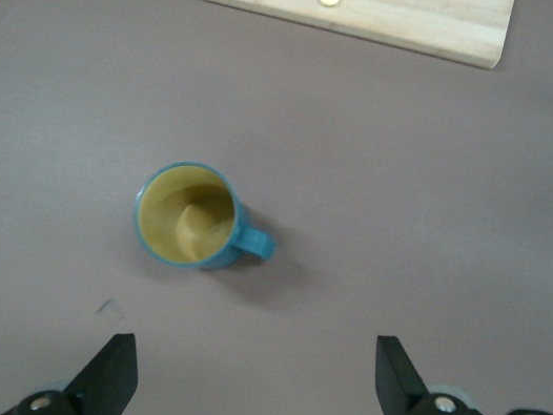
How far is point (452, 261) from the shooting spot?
0.386m

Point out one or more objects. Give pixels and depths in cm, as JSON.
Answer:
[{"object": "cup", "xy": [198, 218], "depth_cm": 40.8}]

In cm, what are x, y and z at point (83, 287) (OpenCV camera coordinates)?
(-19.2, 8.0, 40.7)

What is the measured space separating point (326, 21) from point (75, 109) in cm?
29.1

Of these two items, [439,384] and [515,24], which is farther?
[515,24]

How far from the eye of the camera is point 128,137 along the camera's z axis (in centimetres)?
43.7

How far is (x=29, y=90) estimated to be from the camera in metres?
0.458

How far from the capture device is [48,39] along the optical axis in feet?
1.541

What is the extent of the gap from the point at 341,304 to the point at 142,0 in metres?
0.406

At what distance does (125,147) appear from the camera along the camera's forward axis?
435 mm

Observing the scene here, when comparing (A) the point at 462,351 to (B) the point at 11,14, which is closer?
(A) the point at 462,351

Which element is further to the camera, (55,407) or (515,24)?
(515,24)

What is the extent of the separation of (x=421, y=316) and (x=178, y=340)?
0.230 metres

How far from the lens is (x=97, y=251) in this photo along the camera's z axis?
414 mm

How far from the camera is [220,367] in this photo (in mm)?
381

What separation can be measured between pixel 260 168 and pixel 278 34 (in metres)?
0.156

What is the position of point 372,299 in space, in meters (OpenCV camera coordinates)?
(0.091, 0.087, 0.384)

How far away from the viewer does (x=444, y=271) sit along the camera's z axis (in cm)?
38.4
